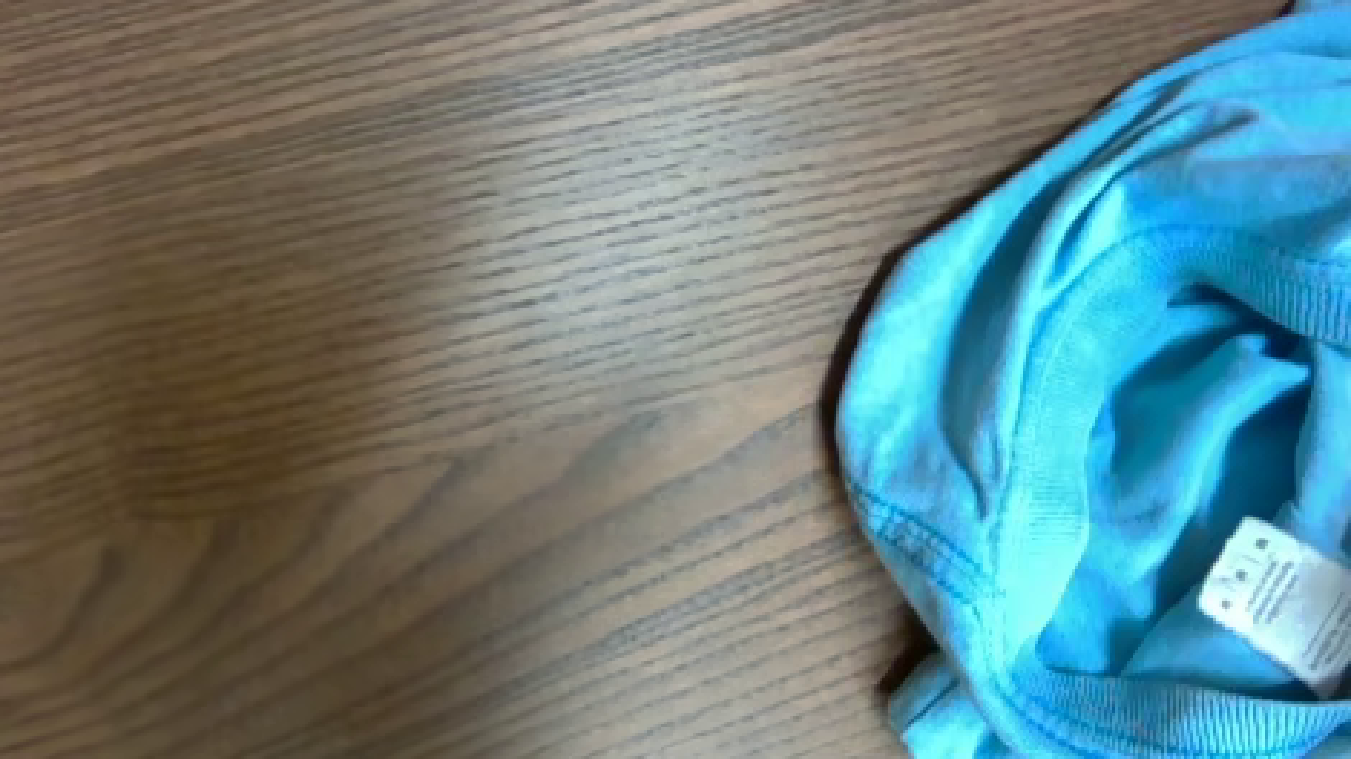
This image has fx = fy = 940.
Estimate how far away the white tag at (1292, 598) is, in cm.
24.1
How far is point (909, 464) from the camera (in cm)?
24.9
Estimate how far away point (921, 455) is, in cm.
24.9
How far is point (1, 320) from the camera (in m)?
0.229
